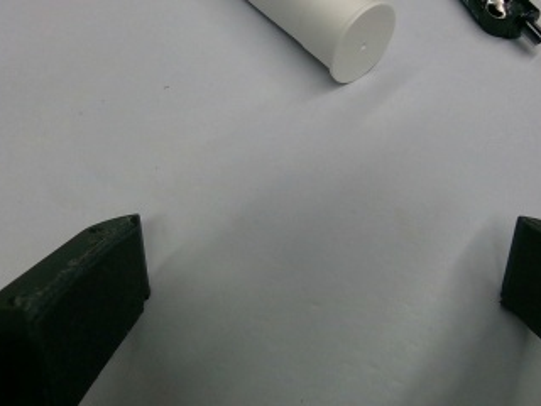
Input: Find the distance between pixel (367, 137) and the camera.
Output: About 4.6 inches.
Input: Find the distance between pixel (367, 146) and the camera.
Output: About 4.6 inches.
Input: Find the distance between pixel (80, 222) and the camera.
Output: About 4.3 inches.
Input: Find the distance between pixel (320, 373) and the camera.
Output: About 3.5 inches.
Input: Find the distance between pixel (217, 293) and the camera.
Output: About 3.9 inches.
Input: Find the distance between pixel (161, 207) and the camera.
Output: About 4.4 inches.
